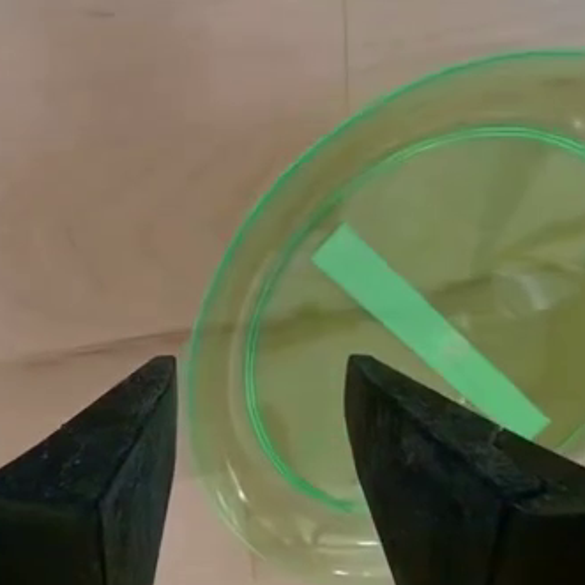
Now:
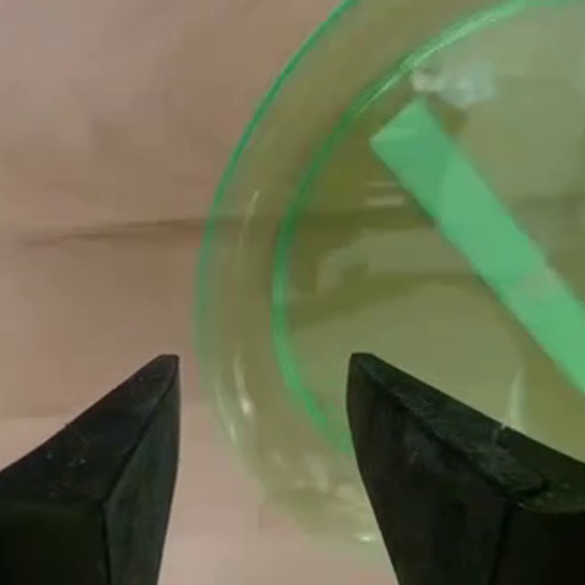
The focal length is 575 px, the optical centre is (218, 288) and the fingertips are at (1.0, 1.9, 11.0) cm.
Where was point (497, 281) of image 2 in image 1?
[422, 351]
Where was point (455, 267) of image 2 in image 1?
[390, 345]
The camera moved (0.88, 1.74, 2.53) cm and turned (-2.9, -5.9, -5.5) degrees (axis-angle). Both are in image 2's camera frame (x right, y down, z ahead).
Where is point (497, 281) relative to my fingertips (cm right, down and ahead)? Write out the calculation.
In image 1: (422, 351)
Lens distortion: small
Corrected for the turn = (422, 351) rotated by (2.9, 5.9, 5.5) degrees = (484, 347)
Shift in y = 347 - 281 = 66 px
Pixels from centre = 347 - 288 = 59 px
Depth = (focal length · move down - pixels from centre · move ahead) / shift = (575 · 1.74 - 59 · 2.53) / 66 = (1000.5 - 149.27) / 66 = 851.23 / 66 = 12.9 cm
Right of the camera = (x - centre x) · depth / focal length = (497 - 218) · 12.9 / 575 = 6.3 cm
Down from the camera = (y - centre y) · depth / focal length = (281 - 288) · 12.9 / 575 = -0.2 cm
From the fingertips = (right, down, depth) - fingertips = (6.3, -0.2, 12.9) - (1.0, 1.9, 11.0) = (5.3, -2.1, 1.9) cm
Between the fingers? no
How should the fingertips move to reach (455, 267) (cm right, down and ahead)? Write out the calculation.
In image 1: (390, 345)
Lens distortion: small
Corrected for the turn = (390, 345) rotated by (2.9, 5.9, 5.5) degrees = (451, 337)
Shift in y = 337 - 267 = 70 px
Pixels from centre = 337 - 288 = 49 px
Depth = (focal length · move down - pixels from centre · move ahead) / shift = (575 · 1.74 - 49 · 2.53) / 70 = (1000.5 - 123.97) / 70 = 876.53 / 70 = 12.5 cm
Right of the camera = (x - centre x) · depth / focal length = (455 - 218) · 12.5 / 575 = 5.2 cm
Down from the camera = (y - centre y) · depth / focal length = (267 - 288) · 12.5 / 575 = -0.5 cm
From the fingertips = (right, down, depth) - fingertips = (5.2, -0.5, 12.5) - (1.0, 1.9, 11.0) = (4.2, -2.4, 1.5) cm
Between the fingers? no
